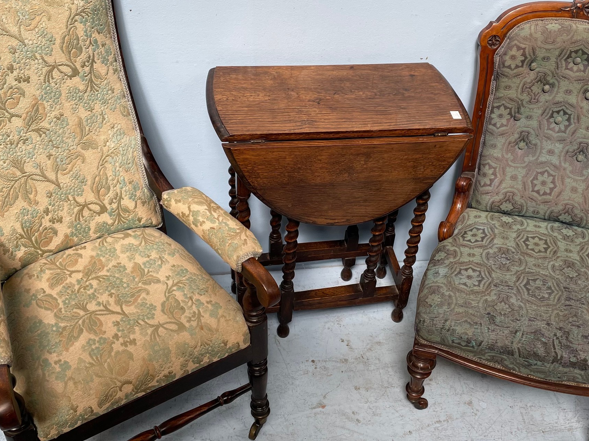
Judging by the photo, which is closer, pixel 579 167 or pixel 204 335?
pixel 204 335

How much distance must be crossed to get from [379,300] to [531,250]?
23.7 inches

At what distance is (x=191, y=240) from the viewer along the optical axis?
7.01 feet

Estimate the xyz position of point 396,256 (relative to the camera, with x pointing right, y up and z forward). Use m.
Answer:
(0.45, -0.16, 2.37)

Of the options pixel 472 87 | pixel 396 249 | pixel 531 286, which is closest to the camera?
pixel 531 286

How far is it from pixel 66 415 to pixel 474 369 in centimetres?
114

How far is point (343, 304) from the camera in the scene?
207 cm

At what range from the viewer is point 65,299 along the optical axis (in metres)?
1.41

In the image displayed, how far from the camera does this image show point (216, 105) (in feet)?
5.10

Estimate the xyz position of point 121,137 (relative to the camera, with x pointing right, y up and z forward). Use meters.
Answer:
(-0.50, 0.24, 1.58)

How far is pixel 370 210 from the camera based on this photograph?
1688 mm

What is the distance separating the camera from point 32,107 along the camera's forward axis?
4.75ft

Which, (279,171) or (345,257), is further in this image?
(345,257)

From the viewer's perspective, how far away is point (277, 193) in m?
1.57

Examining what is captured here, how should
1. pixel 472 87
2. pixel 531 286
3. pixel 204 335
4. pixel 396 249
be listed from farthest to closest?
pixel 396 249 > pixel 472 87 > pixel 531 286 > pixel 204 335

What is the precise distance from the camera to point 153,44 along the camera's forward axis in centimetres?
170

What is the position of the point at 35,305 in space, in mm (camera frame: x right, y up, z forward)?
(-660, -216, 1390)

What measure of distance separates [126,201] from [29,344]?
49cm

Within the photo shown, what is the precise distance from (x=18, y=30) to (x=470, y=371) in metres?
1.79

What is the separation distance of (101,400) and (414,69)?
1.36 meters

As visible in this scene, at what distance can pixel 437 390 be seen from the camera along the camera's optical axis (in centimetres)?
189

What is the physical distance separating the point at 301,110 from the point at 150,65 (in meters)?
0.54

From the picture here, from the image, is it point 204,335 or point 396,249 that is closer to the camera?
point 204,335
